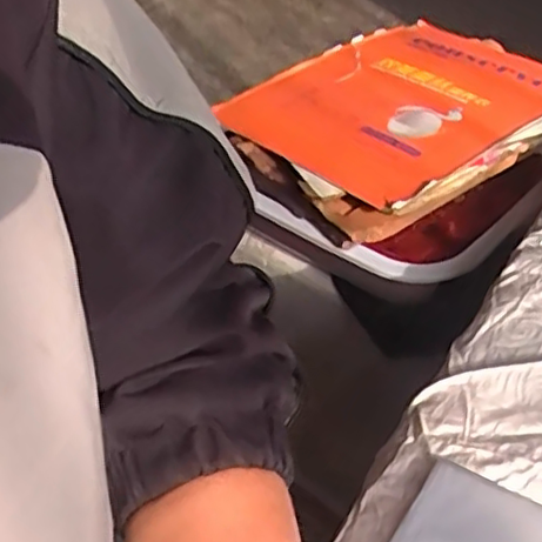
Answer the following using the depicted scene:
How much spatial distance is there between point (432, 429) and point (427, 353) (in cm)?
24.1

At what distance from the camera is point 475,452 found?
371 mm

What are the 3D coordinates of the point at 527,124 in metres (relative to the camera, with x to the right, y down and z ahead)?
(0.224, -0.128, 0.635)

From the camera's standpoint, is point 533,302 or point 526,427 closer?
point 526,427

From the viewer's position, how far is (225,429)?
0.924 feet

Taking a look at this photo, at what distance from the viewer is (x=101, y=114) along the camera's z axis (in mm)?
240

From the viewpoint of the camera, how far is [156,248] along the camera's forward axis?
0.237 metres

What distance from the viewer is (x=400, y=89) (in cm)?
70.5

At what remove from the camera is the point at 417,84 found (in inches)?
28.11

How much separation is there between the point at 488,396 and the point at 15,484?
0.279 metres

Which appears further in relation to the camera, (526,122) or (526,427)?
(526,122)

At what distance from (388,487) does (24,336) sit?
233 millimetres

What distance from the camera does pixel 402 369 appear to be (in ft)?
2.047

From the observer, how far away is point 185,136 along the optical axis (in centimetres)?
25.9

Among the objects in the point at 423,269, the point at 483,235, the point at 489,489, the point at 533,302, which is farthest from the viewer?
the point at 483,235

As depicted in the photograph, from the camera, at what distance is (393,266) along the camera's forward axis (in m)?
0.583

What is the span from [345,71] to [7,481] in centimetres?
61.7

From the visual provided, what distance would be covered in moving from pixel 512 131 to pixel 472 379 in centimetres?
30.2

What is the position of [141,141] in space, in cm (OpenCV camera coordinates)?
(-4.2, -4.2, 24.8)

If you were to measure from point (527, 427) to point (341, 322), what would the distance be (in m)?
0.296

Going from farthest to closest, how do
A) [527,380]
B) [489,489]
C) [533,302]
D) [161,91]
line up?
[533,302], [527,380], [489,489], [161,91]

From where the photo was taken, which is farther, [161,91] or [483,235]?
[483,235]

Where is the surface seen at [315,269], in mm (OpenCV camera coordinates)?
(43, -1, 699)
